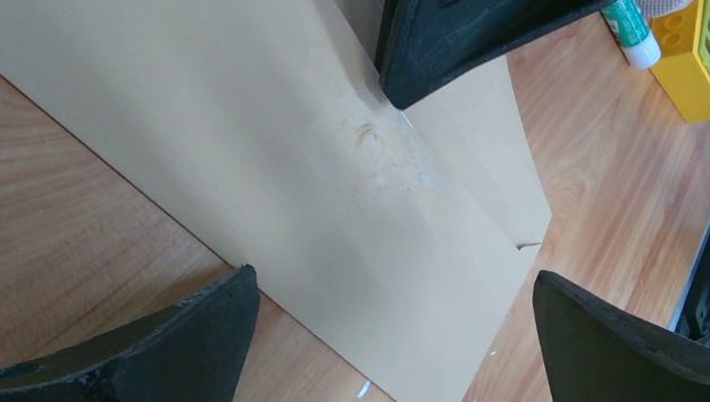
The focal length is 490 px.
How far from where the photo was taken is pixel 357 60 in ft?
0.590

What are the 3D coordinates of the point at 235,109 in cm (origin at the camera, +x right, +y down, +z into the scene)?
(-3.6, -2.8, 15.4)

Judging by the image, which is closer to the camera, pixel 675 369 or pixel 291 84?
pixel 675 369

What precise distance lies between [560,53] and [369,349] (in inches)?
7.86

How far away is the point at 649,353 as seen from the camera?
0.080 meters

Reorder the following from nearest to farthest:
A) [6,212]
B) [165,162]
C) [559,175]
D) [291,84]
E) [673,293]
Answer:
[6,212]
[165,162]
[291,84]
[559,175]
[673,293]

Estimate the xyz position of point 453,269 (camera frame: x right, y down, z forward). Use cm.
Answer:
(4.3, 3.0, 20.7)

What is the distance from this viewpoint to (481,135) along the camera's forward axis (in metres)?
0.223

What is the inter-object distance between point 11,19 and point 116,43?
0.022m

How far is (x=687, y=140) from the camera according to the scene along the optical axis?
0.399 m

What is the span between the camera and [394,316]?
19.0 cm

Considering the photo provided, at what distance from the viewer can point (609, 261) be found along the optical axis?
1.004ft

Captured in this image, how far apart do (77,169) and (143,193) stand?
0.053 ft

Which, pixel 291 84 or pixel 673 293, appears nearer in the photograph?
pixel 291 84

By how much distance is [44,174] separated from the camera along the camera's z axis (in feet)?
0.414

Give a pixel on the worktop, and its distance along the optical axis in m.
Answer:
(22,231), 0.123 m

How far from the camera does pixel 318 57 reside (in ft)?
0.560

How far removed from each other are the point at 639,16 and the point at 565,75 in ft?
0.243
